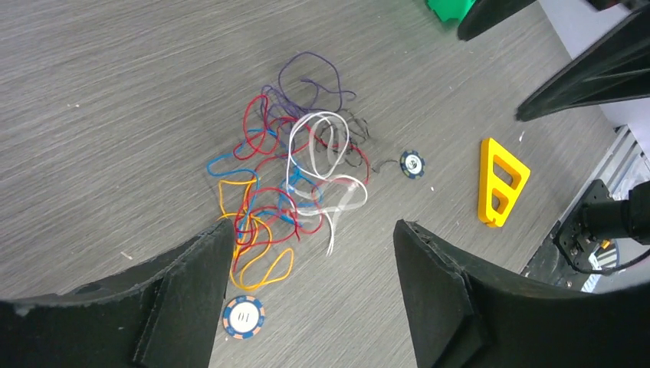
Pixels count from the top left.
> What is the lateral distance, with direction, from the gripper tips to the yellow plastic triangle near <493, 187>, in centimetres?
25.3 cm right
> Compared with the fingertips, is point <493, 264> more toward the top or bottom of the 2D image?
bottom
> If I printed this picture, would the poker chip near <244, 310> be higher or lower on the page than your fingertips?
lower
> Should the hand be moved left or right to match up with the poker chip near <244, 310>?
left
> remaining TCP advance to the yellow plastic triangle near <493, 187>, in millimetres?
around 228 mm
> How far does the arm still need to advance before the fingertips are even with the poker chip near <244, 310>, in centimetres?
around 3.3 cm
